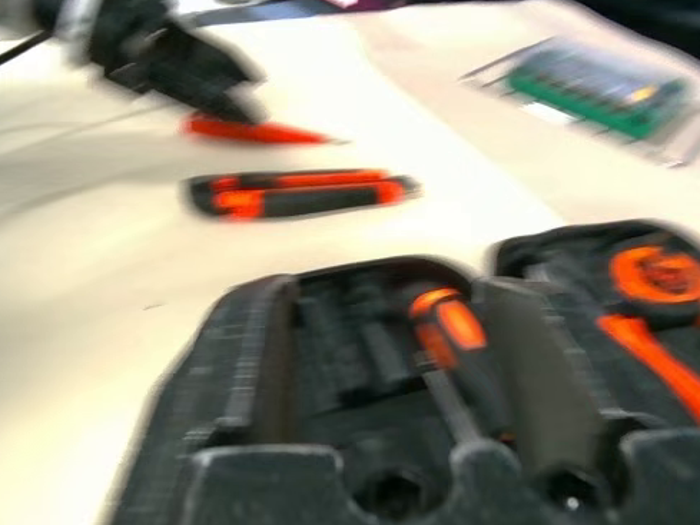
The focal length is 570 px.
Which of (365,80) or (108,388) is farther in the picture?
(365,80)

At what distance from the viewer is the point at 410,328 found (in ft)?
0.922

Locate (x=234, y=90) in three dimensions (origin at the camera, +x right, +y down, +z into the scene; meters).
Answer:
(-0.083, -0.123, 0.409)

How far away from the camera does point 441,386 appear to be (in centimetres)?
25.5

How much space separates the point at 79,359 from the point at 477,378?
188mm

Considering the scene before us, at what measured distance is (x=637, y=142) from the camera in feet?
1.716

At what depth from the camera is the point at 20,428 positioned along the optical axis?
0.239m

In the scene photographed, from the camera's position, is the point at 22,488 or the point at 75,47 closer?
the point at 22,488

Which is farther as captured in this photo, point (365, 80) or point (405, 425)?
point (365, 80)

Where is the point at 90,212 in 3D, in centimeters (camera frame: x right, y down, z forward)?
(-16.3, -3.2, 35.6)

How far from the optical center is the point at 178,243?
0.344 m

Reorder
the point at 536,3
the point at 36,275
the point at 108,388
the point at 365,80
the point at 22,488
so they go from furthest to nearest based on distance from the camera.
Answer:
the point at 536,3 > the point at 365,80 > the point at 36,275 > the point at 108,388 > the point at 22,488

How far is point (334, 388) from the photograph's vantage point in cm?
25.1

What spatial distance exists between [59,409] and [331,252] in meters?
0.173

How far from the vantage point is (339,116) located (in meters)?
0.501

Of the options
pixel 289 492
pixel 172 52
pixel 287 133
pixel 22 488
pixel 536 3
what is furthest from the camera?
pixel 536 3

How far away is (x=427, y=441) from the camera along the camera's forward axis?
0.763 ft

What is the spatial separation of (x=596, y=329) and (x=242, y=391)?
4.8cm

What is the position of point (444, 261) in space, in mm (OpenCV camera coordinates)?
(50, -1, 304)

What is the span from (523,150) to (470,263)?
0.573ft

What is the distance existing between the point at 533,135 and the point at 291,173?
250mm

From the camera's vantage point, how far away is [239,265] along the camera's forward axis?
33.5cm

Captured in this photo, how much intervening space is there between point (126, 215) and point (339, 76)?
0.964 feet
